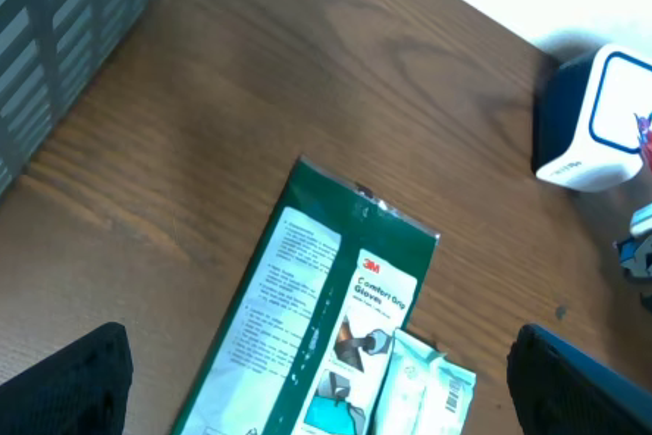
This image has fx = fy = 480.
Prompt: gripper to the package near (294, 365): go left or go right? Return JSON.
Response: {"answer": "left"}

Prompt: How far apart sideways are the gripper tips and the barcode, and in what direction? Report lengths in cm. Return JSON. Use signs: + is right.
Response: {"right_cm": 11.0}

Prompt: How far must I push the gripper forward so the fingertips line up with the barcode? Report lengths in cm. Return JSON.
Response: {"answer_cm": 19.8}

Prompt: End effector frame, image vertical: up or down toward the package near (294, 365)? Return JSON.
Response: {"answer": "down"}

